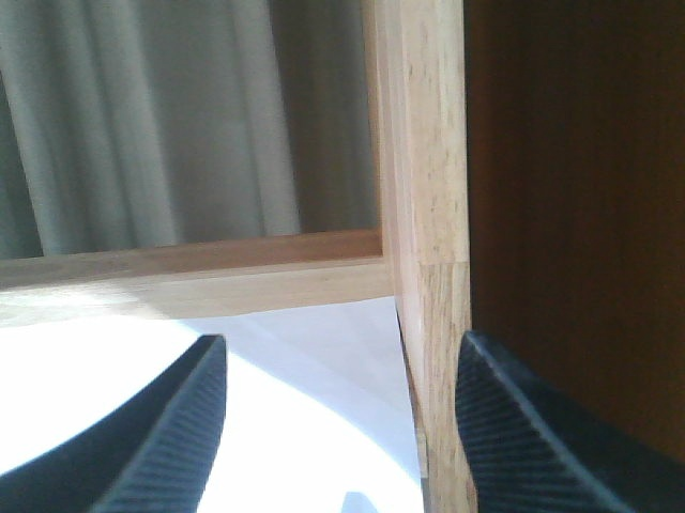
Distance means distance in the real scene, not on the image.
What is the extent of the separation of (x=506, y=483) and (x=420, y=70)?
10.3 centimetres

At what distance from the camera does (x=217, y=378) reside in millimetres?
107

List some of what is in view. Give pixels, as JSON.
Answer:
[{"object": "paper", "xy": [311, 429]}]

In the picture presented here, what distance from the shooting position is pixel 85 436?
0.250 ft

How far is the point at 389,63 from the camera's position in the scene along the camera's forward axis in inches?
7.03

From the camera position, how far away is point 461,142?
0.485 ft

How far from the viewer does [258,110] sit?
0.555m

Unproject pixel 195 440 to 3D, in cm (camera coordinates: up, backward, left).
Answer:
(-3.5, -9.2, 2.5)

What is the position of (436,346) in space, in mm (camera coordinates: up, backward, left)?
(-35, -170, -30)

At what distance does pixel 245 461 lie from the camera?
22.8 centimetres

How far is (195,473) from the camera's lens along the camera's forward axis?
92 mm

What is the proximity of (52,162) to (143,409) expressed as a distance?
54.5 centimetres

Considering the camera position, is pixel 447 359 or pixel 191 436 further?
pixel 447 359

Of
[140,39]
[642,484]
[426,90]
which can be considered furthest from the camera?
[140,39]

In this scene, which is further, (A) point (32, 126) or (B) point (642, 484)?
(A) point (32, 126)

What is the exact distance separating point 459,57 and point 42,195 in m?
0.529

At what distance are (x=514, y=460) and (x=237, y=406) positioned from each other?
0.187 metres

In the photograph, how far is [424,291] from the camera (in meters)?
0.162
